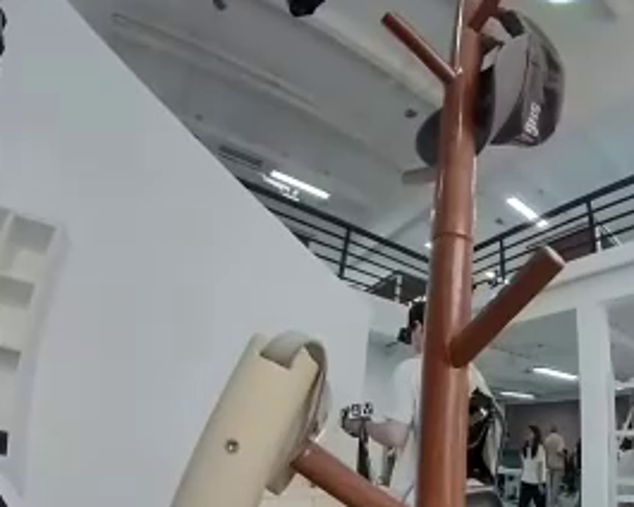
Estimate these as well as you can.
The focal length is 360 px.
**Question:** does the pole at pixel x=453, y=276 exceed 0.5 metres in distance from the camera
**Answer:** No.

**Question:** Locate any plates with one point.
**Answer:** Not in the image.

